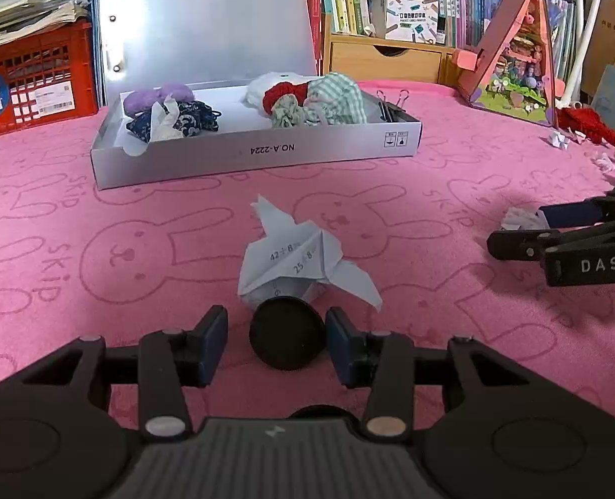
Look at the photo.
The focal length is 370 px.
checking depth order, the open box at (257,149) or the spot at (548,251) nearer the camera?
Answer: The spot at (548,251) sits closer.
i need the depth for the folded paper bird at (295,264)
Answer in cm. No need to be exact.
Answer: Somewhere near 17 cm.
I want to know how far the pink blanket at (27,264) is from the camera. Answer in cm. No need to be exact.
Answer: That's 19 cm.
am i right that the spot at (288,360) is further from camera than the spot at (51,179)
Answer yes or no.
Answer: no
please estimate depth for the spot at (206,266)
Answer in cm. No need to be exact.
Answer: Its depth is about 20 cm.
Find the distance between the black round cap at (287,333) and the camera. Answer in cm. No need to be exact.
Answer: Somewhere near 15 cm.
How far is the spot at (461,125) from me, looking through this camera, in cm? No need to be exact.
Answer: Its depth is about 47 cm.
From this vantage point, how far off is the spot at (507,256), in cm? No need to be exact.
Answer: The depth is 21 cm.
